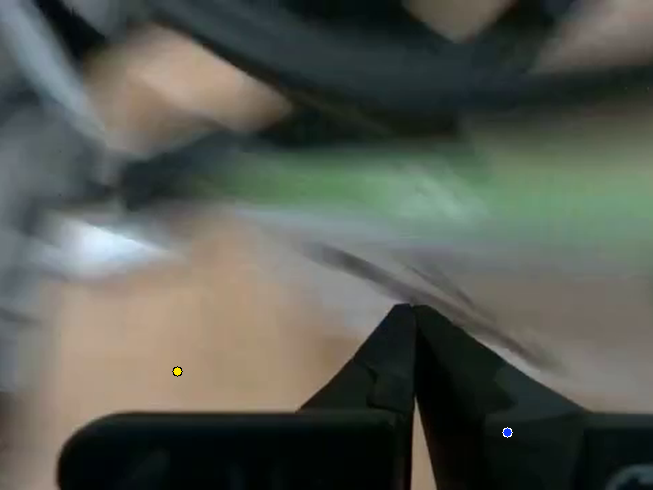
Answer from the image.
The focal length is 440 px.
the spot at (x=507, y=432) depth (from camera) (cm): 4.7
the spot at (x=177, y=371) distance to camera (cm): 18.5
